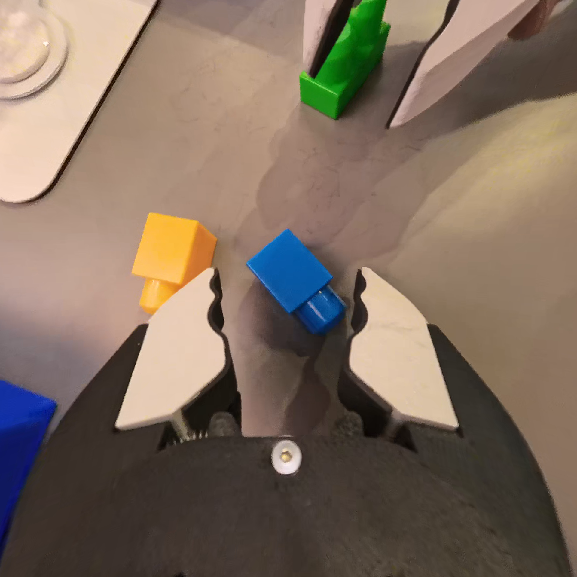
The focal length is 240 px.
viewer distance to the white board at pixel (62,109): 19.1cm
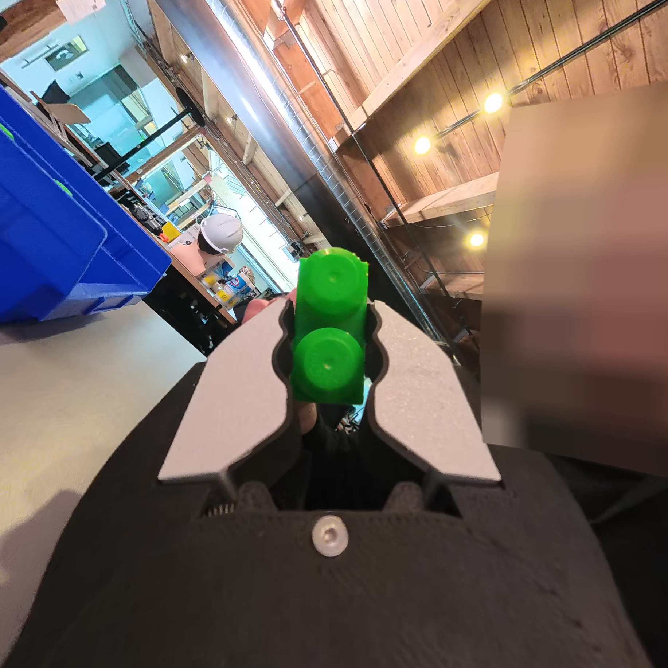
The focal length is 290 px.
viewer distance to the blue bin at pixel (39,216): 19.0cm
